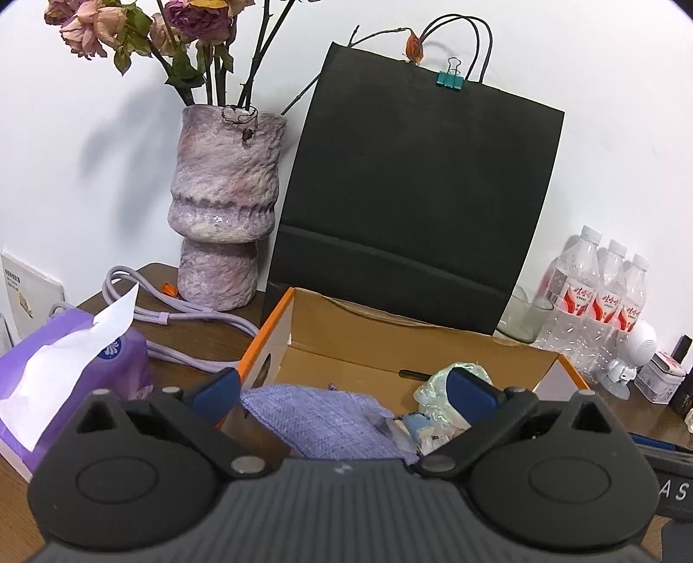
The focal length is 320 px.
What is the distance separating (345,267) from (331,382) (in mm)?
117

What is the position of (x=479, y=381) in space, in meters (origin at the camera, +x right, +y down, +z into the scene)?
(0.053, 0.035, 0.116)

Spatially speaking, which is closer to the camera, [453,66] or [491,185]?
[491,185]

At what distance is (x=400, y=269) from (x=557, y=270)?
253 mm

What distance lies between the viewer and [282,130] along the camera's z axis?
32.4 cm

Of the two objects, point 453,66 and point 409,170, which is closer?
point 409,170

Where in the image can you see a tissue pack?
[65, 368]

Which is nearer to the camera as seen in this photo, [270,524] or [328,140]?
[270,524]

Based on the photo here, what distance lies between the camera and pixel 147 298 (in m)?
0.357

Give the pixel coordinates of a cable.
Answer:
[189, 315]

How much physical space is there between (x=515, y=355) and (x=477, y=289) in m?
0.097

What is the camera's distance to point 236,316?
1.149 ft

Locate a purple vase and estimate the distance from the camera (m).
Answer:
[225,203], 0.312 m

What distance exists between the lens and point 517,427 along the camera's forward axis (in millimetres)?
74

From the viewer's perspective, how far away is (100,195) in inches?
18.11

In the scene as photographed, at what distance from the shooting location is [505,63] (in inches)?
12.25

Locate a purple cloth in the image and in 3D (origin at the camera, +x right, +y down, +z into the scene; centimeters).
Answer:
(316, 416), at (-1.6, 7.6, 18.6)

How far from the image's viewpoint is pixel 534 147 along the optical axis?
25.2cm

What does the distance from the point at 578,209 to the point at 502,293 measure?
0.222 m

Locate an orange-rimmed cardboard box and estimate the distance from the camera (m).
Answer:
(269,342), 0.253 m

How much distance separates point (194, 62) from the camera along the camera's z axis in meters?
0.279

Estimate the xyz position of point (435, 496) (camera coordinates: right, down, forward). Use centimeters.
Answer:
(1.7, 3.8, 4.9)
